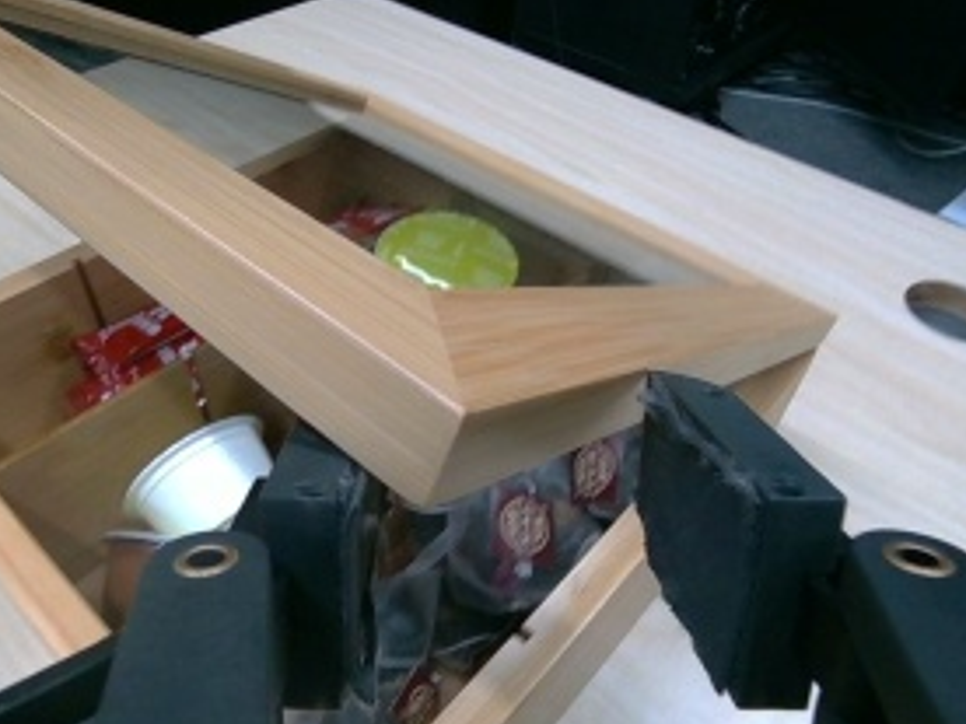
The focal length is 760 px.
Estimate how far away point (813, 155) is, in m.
1.745
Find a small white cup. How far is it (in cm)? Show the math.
Location: (187, 494)
Opposite edges: (156, 529), (260, 425)
Apparent span = sqrt((260 - 156)^2 + (529 - 425)^2) = 147 px
Physical span: about 4.6 cm
Distance from the camera = focal length * physical span / apparent span = 760 * 4.6 / 147 = 23.8 cm
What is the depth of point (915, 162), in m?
1.744
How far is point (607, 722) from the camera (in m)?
0.241
